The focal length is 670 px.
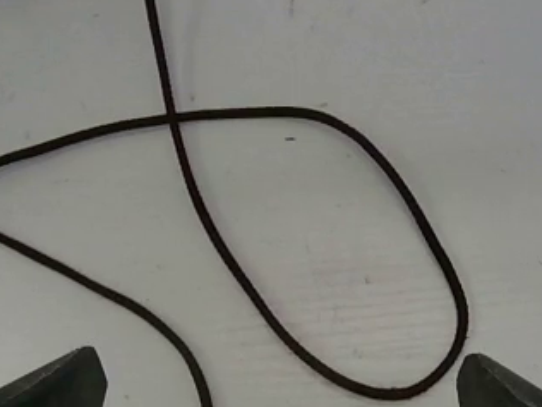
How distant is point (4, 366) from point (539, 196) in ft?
0.81

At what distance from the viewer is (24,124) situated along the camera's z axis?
33.6 centimetres

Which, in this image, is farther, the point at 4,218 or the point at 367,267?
the point at 4,218

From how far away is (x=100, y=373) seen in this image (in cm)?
14.8

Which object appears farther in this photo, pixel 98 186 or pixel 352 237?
pixel 98 186

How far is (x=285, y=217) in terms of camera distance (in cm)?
30.0

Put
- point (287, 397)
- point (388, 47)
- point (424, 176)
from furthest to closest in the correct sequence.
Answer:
point (388, 47) > point (424, 176) > point (287, 397)

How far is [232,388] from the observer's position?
0.28m

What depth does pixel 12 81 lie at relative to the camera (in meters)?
0.34

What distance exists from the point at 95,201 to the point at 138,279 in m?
0.04

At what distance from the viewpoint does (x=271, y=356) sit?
0.923ft

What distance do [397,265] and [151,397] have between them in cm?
12.0

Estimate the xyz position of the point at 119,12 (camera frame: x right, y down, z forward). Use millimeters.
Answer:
(-74, -92, 347)

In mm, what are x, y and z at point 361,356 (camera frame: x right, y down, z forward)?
(38, 64, 275)

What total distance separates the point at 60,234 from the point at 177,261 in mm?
58

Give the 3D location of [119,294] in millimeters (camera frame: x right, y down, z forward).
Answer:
(-67, 41, 299)

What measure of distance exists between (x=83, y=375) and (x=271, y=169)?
0.18 metres

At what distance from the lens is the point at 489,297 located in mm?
274

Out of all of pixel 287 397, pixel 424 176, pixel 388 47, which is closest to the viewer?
pixel 287 397

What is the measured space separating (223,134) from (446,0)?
120 millimetres

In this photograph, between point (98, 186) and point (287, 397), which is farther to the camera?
point (98, 186)

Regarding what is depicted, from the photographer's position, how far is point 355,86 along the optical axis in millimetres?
314

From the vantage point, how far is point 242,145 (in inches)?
12.37
